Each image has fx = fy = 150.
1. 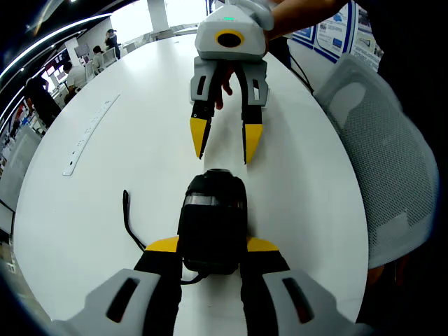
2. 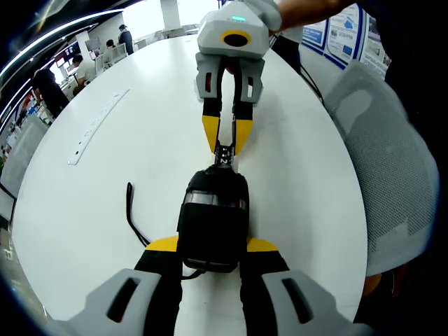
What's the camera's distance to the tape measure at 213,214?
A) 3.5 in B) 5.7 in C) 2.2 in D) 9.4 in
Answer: A)
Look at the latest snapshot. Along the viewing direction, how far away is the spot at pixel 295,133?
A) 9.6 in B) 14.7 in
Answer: A)
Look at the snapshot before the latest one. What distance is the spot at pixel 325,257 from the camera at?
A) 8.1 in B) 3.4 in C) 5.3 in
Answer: C)
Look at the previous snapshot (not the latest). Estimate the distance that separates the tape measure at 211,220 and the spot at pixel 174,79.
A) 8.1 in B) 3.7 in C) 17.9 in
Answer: C)
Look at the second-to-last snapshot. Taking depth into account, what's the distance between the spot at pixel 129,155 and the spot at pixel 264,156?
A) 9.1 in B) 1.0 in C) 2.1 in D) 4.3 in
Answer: A)
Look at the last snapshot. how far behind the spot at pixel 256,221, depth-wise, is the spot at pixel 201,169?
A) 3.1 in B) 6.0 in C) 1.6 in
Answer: C)
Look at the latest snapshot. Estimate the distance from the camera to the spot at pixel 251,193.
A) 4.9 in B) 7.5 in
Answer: B)
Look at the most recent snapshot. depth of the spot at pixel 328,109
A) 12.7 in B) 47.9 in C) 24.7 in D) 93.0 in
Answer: A)
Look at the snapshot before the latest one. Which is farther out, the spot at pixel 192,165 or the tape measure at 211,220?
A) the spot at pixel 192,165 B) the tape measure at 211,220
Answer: A)
